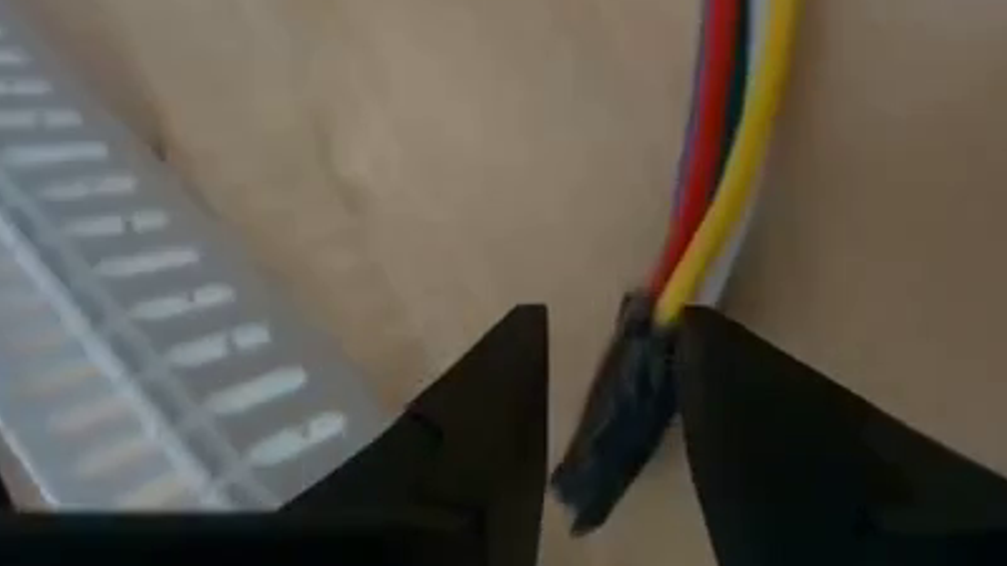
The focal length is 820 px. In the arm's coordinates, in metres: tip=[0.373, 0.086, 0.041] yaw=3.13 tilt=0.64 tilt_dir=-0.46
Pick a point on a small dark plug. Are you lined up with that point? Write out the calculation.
Small dark plug: pixel (605, 418)
Going straight down, the gripper lands at: (728, 293)
Offset right in the picture ≈ -0.017 m
Offset up in the picture ≈ -0.022 m
Picture right, in the arm's axes = (cos(yaw), sin(yaw)) = (cos(3.13), sin(3.13)) = (-1.000, 0.012)
Picture up, in the arm's axes = (-sin(yaw), cos(yaw)) = (-0.012, -1.000)
Move = offset right * picture right + offset up * picture up = -0.017 * (-1.000, 0.012) + (-0.022) * (-0.012, -1.000) = (0.017, 0.022) m
New position = tip + move = (0.373, 0.086) + (0.017, 0.022) = (0.390, 0.108) m
Length of the move = sqrt(0.017^2 + 0.022^2) = 0.028 m
Lined up (within 0.02 m)? 0.028 >= 0.02, so no
